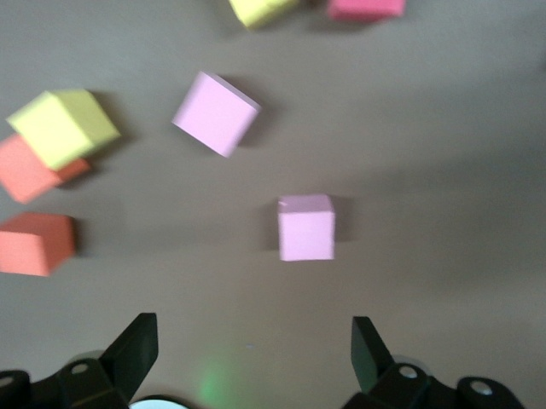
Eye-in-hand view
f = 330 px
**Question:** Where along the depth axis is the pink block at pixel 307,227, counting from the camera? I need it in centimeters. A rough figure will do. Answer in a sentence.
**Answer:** In this image, the depth of the pink block at pixel 307,227 is roughly 38 cm.

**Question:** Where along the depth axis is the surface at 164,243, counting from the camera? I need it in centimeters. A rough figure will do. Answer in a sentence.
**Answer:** In this image, the depth of the surface at 164,243 is roughly 46 cm.

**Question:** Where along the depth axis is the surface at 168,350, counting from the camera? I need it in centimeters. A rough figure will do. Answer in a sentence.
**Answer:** In this image, the depth of the surface at 168,350 is roughly 53 cm.

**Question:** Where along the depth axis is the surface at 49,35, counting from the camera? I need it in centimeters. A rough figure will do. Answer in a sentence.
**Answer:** In this image, the depth of the surface at 49,35 is roughly 37 cm.

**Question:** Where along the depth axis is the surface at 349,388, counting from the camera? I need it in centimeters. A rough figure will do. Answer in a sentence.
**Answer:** In this image, the depth of the surface at 349,388 is roughly 55 cm.

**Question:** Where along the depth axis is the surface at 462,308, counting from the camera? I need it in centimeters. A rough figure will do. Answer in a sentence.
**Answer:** In this image, the depth of the surface at 462,308 is roughly 49 cm.

